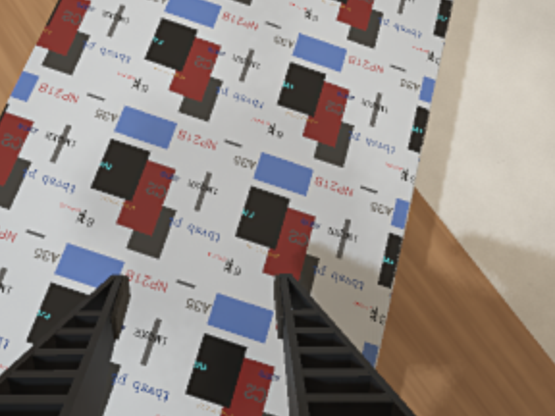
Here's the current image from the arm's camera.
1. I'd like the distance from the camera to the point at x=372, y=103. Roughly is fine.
225 mm.
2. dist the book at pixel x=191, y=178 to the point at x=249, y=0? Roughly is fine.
84 mm.
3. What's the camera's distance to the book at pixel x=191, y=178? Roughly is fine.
203 mm.
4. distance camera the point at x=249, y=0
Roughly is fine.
224 mm.
